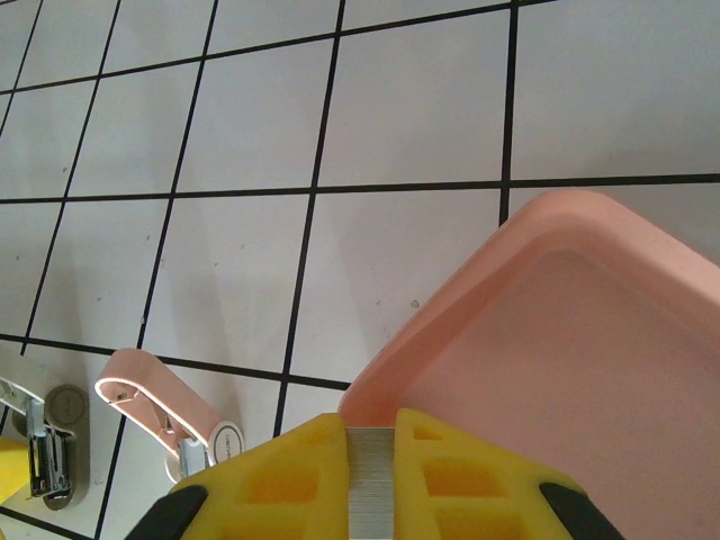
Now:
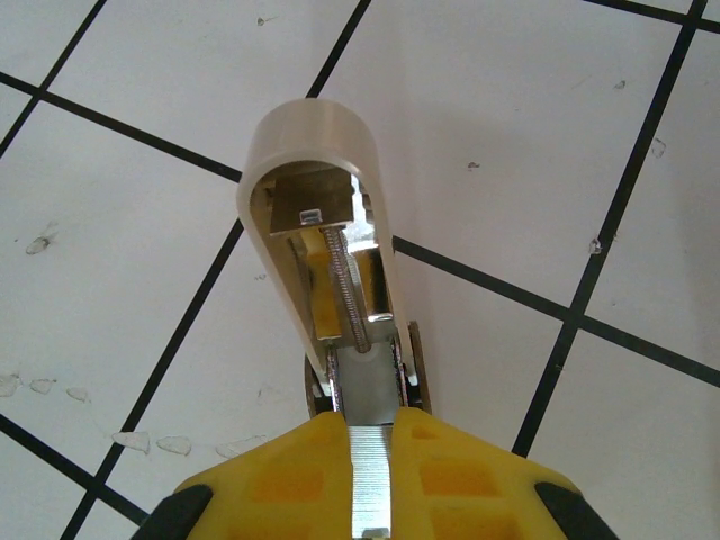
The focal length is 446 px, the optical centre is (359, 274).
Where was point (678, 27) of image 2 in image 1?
[168, 200]
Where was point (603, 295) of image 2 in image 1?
[146, 341]
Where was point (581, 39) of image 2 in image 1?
[134, 220]
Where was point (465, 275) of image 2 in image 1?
[99, 351]
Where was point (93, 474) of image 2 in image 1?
out of view
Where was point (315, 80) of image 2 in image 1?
[41, 279]
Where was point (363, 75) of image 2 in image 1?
[58, 270]
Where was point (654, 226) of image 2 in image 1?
[162, 302]
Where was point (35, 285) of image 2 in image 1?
out of view
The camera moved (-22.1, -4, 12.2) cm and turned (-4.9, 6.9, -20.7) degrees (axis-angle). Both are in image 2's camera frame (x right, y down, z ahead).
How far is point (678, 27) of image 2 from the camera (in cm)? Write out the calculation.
Same point in image 1: (168, 200)
Lens distortion: small
Without the rotation = (168, 200) rotated by (4.9, -6.9, 20.7) degrees = (146, 77)
Disparity in x = 146 - 678 = -532 px
Pixels from centre = 146 - 359 = -213 px
Depth = (focal length × move right - pixels from centre × move ahead) / disparity = (446 × (-22.1) - (-213) × 12.2) / (-532) = (-9856.6 - (-2598.6)) / (-532) = -7258 / (-532) = 13.6 cm
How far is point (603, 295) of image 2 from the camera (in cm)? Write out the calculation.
Same point in image 1: (146, 341)
Lens distortion: small
Without the rotation = (146, 341) rotated by (4.9, -6.9, 20.7) degrees = (73, 212)
Disparity in x = 73 - 603 = -530 px
Pixels from centre = 73 - 359 = -286 px
Depth = (focal length × move right - pixels from centre × move ahead) / disparity = (446 × (-22.1) - (-286) × 12.2) / (-530) = (-9856.6 - (-3489.2)) / (-530) = -6367.4 / (-530) = 12.0 cm
